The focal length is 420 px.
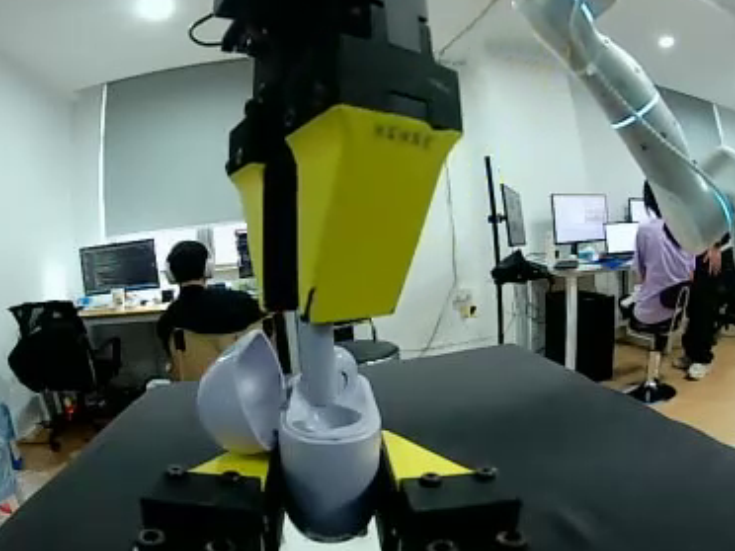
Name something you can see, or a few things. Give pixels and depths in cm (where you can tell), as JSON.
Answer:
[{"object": "case", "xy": [334, 484], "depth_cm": 8.5}, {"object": "small white earbud", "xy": [315, 366]}]

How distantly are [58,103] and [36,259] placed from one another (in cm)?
126.5

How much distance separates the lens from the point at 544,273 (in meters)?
2.217

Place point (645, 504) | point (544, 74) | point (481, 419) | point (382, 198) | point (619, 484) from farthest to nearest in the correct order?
point (544, 74), point (481, 419), point (619, 484), point (645, 504), point (382, 198)

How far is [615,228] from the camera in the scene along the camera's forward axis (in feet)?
8.692

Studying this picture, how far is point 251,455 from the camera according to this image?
93mm

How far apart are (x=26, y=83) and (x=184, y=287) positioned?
2.077m

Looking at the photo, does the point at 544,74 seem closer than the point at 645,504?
No

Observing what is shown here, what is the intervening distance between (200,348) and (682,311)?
2.322 metres

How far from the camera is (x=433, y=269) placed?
3.065 meters

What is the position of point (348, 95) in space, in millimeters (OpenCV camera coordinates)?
(-2, -26, 57)

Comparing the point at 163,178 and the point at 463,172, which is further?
the point at 463,172

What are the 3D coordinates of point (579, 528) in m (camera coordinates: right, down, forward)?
(0.158, 0.180, 0.231)

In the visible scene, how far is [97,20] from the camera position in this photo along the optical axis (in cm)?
172.1

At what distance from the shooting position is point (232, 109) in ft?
9.077

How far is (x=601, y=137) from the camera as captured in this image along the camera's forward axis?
3.144 meters

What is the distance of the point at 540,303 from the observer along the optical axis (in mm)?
2724

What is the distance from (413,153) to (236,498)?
72mm
